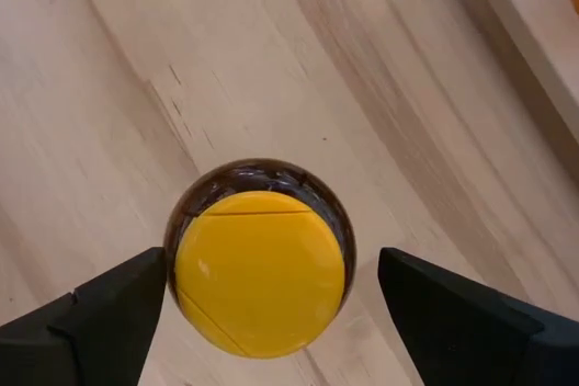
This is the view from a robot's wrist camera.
How far do I need to slide sideways to line up with the yellow cap? Report lengths in millimeters. A rough figure will do. Tell me briefly. Looks like 6 millimetres left.
